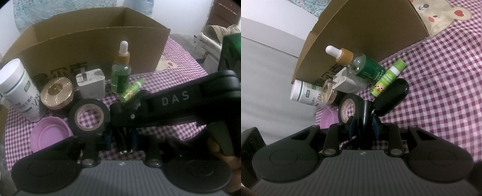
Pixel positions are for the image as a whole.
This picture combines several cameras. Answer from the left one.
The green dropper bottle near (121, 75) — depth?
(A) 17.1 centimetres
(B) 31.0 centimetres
A
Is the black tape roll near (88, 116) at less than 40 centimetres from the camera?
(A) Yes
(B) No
A
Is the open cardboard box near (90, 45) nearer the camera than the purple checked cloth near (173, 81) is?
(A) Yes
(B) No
A
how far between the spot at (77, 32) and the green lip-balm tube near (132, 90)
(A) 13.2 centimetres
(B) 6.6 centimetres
A
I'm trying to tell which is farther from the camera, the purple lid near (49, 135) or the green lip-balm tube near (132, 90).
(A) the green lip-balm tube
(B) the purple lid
A
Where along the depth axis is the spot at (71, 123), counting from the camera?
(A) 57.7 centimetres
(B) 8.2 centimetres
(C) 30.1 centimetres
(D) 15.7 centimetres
D
